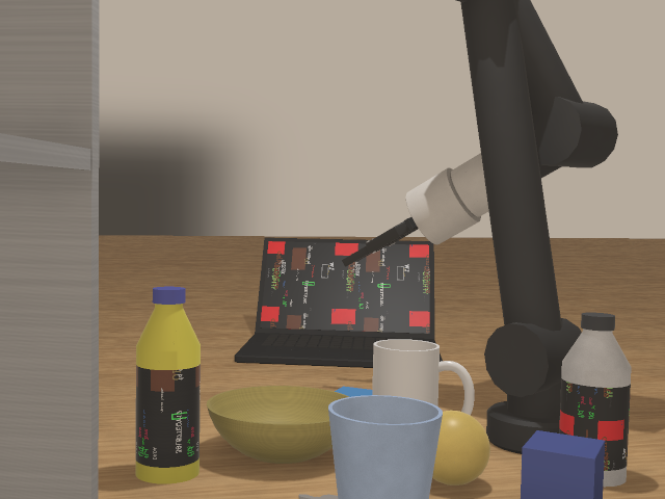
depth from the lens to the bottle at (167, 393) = 0.717 meters
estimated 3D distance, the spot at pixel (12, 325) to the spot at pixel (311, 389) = 0.395 meters
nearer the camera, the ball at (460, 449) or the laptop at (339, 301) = the ball
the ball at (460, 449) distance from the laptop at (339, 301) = 0.789 meters
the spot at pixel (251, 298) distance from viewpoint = 2.050 meters
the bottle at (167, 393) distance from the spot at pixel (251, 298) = 1.334 meters
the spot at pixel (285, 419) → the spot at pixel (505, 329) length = 0.254 meters
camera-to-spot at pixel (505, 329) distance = 0.855 meters
